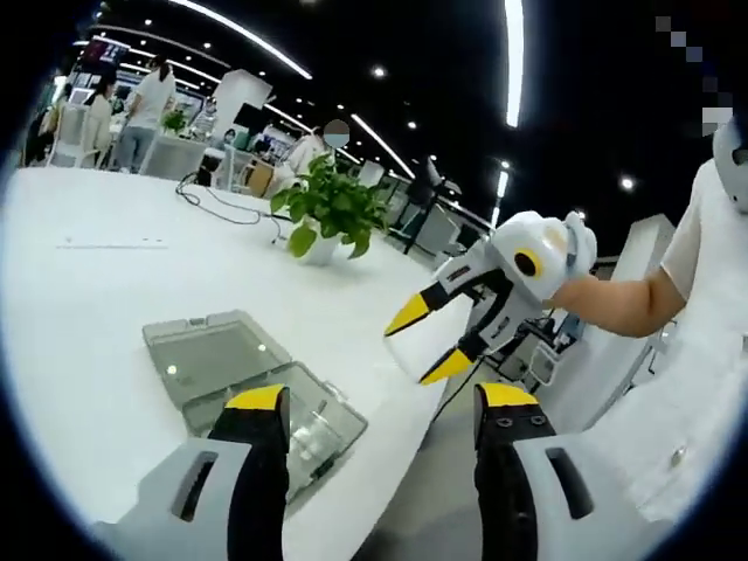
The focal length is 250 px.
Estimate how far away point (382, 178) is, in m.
5.210
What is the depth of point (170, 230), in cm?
41.3
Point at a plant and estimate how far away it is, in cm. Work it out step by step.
Position in the image: (331, 198)
Opposite edges: (291, 251), (361, 185)
Size in pixels = sqrt((361 - 291)^2 + (251 - 185)^2) = 96 px
Physical size: about 27.0 cm
Depth = focal length * physical size / size in pixels = 250 * 27.0 / 96 = 70.3 cm
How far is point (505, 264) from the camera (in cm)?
20.3
